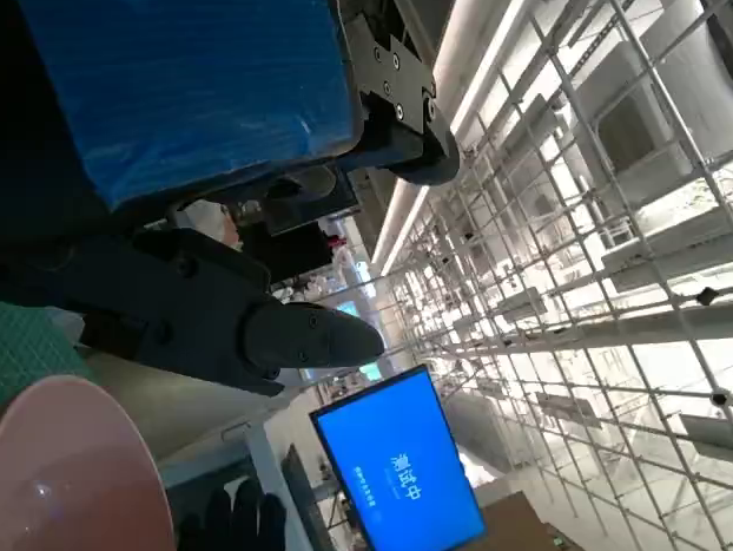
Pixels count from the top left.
[request] Along the viewing direction, how far away is the spot at pixel x=354, y=419? Tell me briefly.
[reply] Close to 116.0 centimetres.
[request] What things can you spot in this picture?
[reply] There are dark gripper fingers, a lit screen, a metal wire grid, a pink rounded object and part of a green mat.
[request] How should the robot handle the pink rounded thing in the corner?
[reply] It should grip it gently and steadily, without squeezing hard, in case it is fragile.
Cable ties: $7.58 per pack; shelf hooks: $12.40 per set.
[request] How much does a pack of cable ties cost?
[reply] $7.58 per pack
[request] what is distance between the spot at pixel x=7, y=322 and the blue display screen at x=401, y=486
Answer in a sentence.
[reply] The distance is about 101.8 centimetres.
[request] Where along the depth axis is the blue display screen at x=401, y=486, counting from the camera? Tell me briefly.
[reply] 118.2 centimetres from the camera.
[request] Seen from the camera, which is farther off, the spot at pixel x=7, y=322 or the spot at pixel x=354, y=481? Answer in a sentence.
[reply] The spot at pixel x=354, y=481 sits farther back.
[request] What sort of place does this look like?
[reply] An indoor workshop or lab
